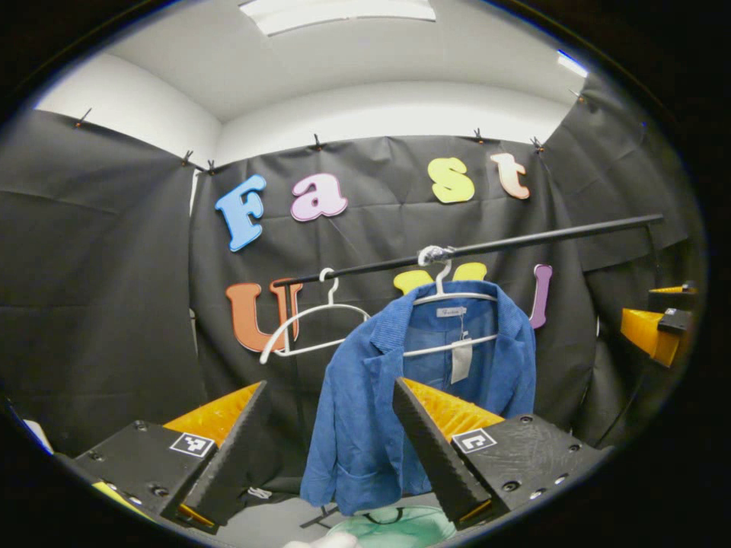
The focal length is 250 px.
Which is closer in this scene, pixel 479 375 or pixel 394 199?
pixel 479 375

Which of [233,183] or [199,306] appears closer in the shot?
[199,306]

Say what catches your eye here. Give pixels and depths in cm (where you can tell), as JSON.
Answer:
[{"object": "blue jacket", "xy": [364, 411], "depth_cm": 32.4}, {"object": "black rail", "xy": [531, 240], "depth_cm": 28.3}, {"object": "pale green laundry hamper", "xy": [394, 527]}, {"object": "empty white hanger", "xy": [311, 320]}]

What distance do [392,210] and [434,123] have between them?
1051 millimetres

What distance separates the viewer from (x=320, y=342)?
795 millimetres

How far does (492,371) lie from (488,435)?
35.2 centimetres

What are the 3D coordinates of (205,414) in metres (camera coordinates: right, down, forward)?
(-0.073, 0.077, 0.079)

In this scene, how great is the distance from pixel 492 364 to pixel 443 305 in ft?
0.500

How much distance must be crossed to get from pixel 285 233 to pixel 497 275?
80.9 centimetres

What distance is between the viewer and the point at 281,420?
0.735 metres

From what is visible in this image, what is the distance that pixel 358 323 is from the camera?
809 mm

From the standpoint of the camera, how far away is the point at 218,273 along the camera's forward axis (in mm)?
817

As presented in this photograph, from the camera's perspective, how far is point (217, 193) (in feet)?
2.923

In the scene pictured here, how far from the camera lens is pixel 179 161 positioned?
0.749 metres

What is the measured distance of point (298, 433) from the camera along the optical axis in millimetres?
733

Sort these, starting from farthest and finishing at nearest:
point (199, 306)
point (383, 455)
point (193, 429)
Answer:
point (199, 306)
point (383, 455)
point (193, 429)

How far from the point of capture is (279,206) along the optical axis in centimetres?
87.9

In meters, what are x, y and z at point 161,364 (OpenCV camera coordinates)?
(-0.677, 0.351, 0.552)
